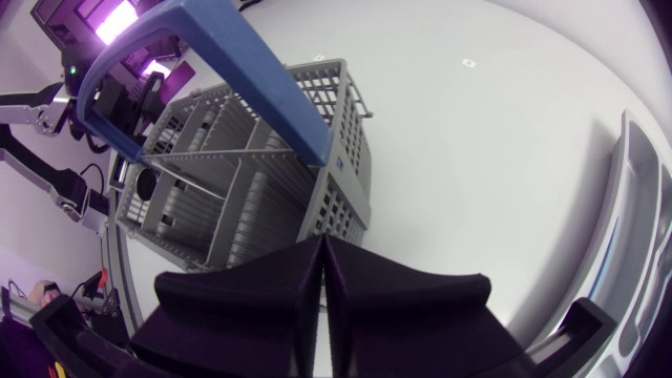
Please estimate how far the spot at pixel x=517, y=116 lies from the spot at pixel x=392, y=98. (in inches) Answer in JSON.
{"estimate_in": 6.1}
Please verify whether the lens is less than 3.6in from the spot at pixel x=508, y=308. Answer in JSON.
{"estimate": false}
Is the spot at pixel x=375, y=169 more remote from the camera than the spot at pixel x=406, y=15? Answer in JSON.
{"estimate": false}
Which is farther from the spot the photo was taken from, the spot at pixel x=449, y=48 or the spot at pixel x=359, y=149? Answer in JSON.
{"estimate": "spot at pixel x=449, y=48"}
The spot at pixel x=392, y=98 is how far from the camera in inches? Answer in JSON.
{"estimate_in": 10.6}
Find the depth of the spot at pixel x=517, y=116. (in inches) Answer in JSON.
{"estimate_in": 7.9}
